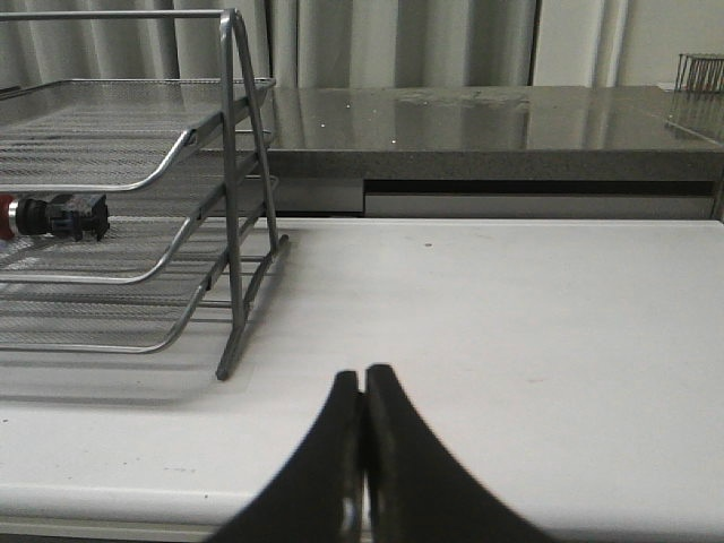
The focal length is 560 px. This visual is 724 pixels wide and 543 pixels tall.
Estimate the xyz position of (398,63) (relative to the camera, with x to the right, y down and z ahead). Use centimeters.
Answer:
(8.9, -42.9, 123.5)

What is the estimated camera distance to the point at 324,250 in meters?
0.659

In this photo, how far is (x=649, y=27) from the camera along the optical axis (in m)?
1.149

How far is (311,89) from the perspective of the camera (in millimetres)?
1204

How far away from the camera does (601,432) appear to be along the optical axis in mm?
381

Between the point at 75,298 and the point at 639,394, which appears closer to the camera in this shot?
the point at 639,394

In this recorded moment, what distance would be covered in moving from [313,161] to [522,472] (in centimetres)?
48.1

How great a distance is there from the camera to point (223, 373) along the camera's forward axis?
43.3 centimetres

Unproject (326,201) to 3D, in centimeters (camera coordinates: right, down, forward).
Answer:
(-4.3, -7.6, 75.0)

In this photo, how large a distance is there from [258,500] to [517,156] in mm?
684

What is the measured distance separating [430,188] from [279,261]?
240mm

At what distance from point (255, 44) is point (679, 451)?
3.780 feet

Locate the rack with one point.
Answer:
(136,204)

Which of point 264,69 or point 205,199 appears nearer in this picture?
point 205,199

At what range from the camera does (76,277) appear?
37.3 centimetres

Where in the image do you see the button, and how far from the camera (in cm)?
(54, 215), 42.9 cm

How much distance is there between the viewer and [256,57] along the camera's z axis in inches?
49.52

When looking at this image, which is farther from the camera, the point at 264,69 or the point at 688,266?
the point at 264,69

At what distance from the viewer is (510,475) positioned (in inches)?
13.70
